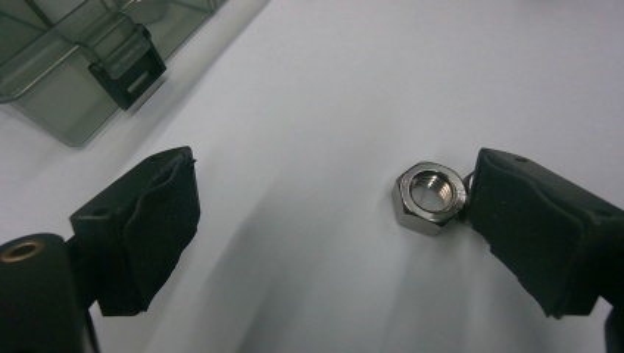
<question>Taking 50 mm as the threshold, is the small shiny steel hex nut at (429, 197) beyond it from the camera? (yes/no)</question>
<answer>yes</answer>
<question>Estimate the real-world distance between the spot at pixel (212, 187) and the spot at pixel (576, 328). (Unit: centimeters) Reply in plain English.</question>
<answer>The Euclidean distance from the spot at pixel (212, 187) to the spot at pixel (576, 328) measures 12.4 cm.</answer>
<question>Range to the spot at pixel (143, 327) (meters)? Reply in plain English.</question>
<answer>Looking through the camera, the spot at pixel (143, 327) is about 0.098 m away.</answer>
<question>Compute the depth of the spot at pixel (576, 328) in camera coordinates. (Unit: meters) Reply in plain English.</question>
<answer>In this image, the depth of the spot at pixel (576, 328) is roughly 0.091 m.</answer>
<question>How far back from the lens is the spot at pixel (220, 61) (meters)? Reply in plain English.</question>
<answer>Seen from the camera, the spot at pixel (220, 61) lies at a depth of 0.153 m.</answer>
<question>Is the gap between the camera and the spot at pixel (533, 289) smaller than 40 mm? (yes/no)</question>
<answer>no</answer>
